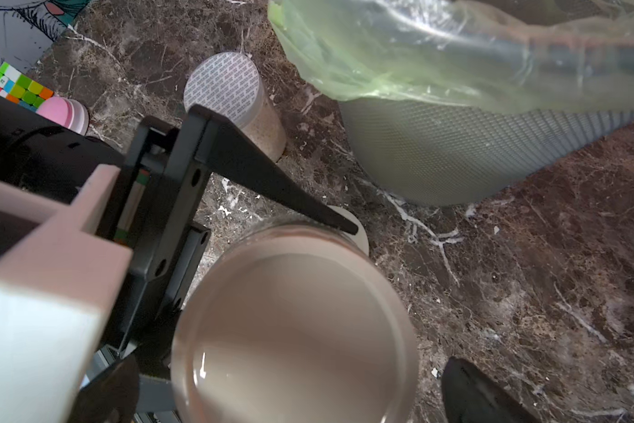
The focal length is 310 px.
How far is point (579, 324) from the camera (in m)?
0.302
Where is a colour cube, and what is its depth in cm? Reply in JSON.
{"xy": [18, 89], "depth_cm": 49.7}
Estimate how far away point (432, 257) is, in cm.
34.6
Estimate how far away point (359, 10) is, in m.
0.105
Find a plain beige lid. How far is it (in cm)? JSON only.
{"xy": [295, 344], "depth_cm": 10.5}
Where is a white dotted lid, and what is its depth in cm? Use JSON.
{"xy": [226, 89], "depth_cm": 31.2}
